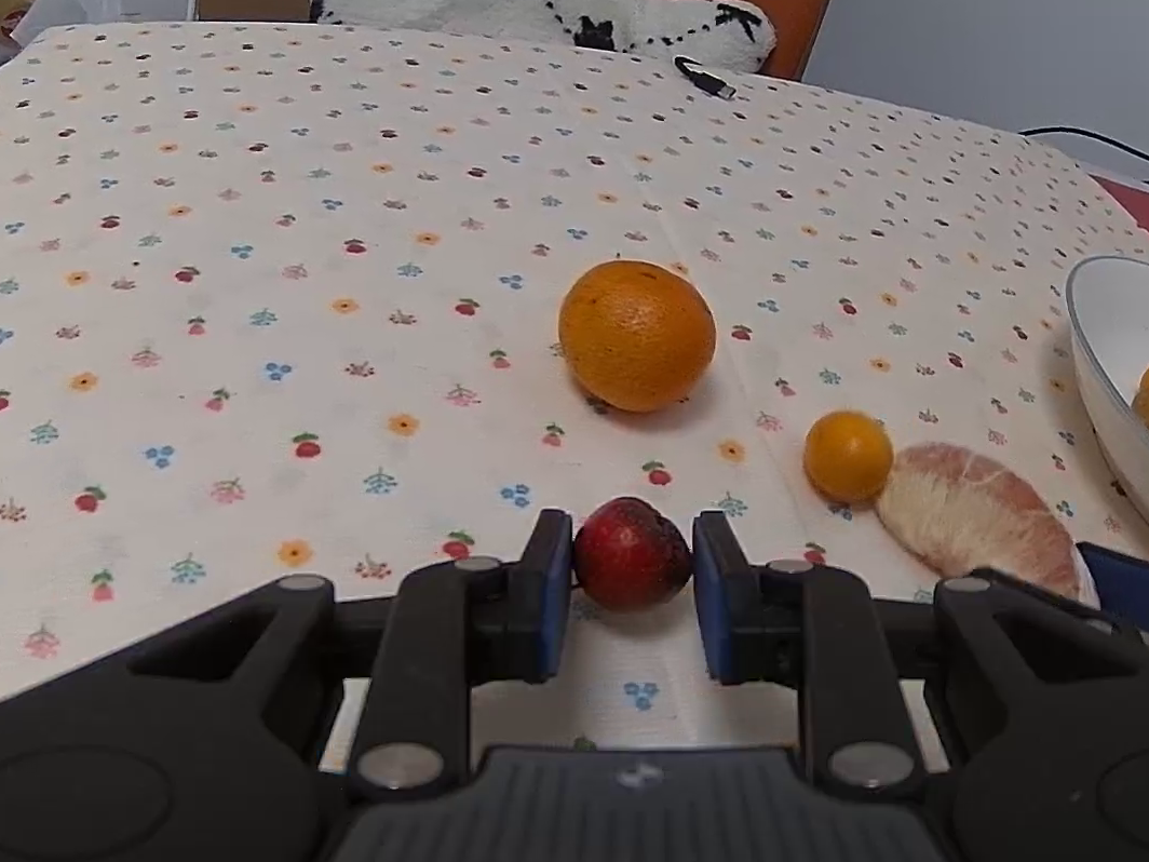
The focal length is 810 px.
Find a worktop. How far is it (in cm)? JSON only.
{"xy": [213, 267], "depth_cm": 22.3}
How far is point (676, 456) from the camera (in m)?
0.213
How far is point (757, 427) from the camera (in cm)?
23.1
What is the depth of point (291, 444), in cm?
18.2
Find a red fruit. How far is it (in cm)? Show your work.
Location: (633, 553)
Edges: (596, 509), (660, 604)
Size in pixels = sqrt((660 - 596)^2 + (604 - 509)^2) = 115 px
Actual size: about 2.2 cm
Depth = focal length * actual size / size in pixels = 810 * 2.2 / 115 = 15.5 cm
